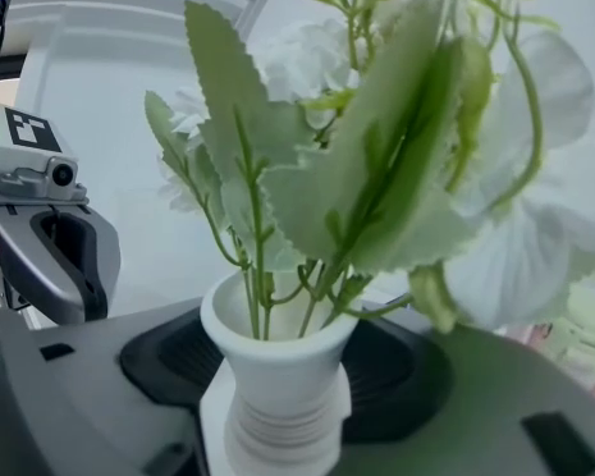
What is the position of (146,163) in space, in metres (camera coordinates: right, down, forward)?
(-0.680, -0.319, 0.675)

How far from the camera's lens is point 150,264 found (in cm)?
46.0

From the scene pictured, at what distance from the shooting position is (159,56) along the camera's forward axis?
0.534 m

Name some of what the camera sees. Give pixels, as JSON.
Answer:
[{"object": "small white vase", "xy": [279, 396]}]

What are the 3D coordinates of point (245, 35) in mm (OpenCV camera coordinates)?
(-244, -995, 619)

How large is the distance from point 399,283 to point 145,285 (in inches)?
22.98

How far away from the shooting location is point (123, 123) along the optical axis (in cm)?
55.0

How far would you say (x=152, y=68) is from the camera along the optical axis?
54.0cm

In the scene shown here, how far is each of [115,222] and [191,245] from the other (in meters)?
0.517

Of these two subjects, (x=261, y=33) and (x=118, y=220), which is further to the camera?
(x=118, y=220)

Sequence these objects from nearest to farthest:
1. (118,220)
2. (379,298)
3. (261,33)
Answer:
(379,298) < (261,33) < (118,220)

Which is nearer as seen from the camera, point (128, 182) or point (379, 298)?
point (379, 298)

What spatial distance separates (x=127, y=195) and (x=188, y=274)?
0.592 metres

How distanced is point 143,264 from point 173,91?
0.814 m

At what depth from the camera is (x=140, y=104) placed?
1.866 ft

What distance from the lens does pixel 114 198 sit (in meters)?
0.618

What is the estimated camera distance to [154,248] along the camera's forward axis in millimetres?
511

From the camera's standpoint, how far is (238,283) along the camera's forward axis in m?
0.098
